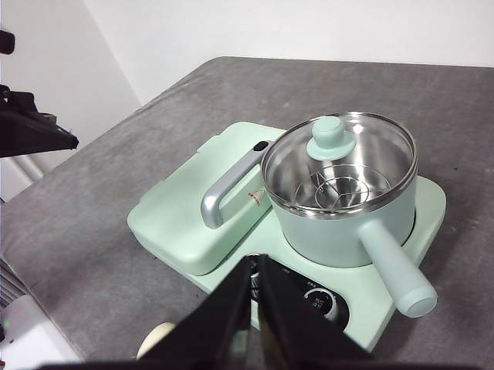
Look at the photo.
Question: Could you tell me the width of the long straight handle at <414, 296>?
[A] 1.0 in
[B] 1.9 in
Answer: A

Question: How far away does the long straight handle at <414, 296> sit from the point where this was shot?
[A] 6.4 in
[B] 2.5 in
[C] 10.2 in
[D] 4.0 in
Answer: C

